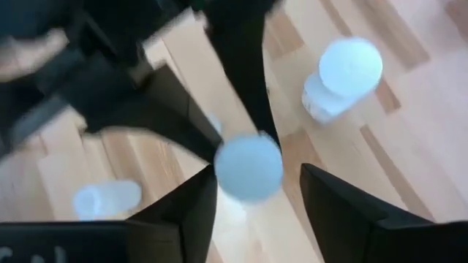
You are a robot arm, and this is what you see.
Query: Do I correct left or right to get aligned with the white bottle at (104, 199)?
Options: left | right
Result: left
Query: Approach-axis distance from fingertips to the white bottle at (104, 199), please.
Options: 37 mm | 55 mm | 80 mm
Result: 80 mm
